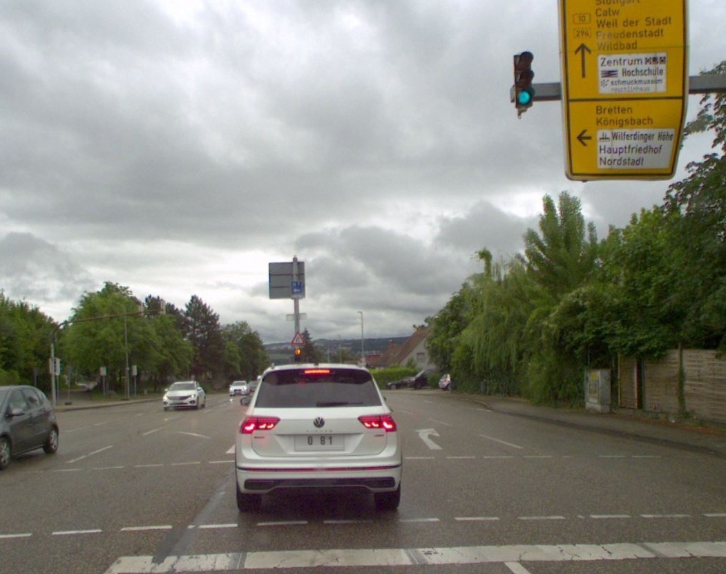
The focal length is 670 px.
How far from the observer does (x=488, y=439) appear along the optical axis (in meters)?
15.1

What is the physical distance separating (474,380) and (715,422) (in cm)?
2794

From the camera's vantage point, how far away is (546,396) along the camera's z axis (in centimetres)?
2699

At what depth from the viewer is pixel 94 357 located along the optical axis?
59647 mm

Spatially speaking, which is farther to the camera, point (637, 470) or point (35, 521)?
point (637, 470)

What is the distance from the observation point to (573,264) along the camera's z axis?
82.4ft

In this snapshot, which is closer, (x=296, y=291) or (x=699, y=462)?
(x=699, y=462)

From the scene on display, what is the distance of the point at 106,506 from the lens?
7.63m

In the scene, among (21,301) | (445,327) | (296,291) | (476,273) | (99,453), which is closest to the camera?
(99,453)

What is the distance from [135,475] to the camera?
10103 millimetres

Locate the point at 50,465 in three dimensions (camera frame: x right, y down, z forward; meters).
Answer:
(-6.01, 3.36, 11.99)

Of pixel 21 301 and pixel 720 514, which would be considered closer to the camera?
pixel 720 514

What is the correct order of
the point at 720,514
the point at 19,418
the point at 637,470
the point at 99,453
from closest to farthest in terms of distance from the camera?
the point at 720,514 → the point at 637,470 → the point at 19,418 → the point at 99,453

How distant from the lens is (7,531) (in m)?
6.43

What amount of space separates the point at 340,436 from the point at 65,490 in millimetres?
4774

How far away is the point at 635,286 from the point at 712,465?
9733 mm

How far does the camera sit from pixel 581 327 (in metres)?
23.3

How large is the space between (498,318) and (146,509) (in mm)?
29764

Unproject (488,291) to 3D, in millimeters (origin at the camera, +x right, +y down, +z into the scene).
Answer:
(6320, 438, 35973)

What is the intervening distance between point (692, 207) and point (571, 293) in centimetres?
718

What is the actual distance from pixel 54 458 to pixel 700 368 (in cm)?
1582

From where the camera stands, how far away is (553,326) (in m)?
22.7

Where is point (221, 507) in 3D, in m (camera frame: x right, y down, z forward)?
(-1.66, 2.53, 7.40)
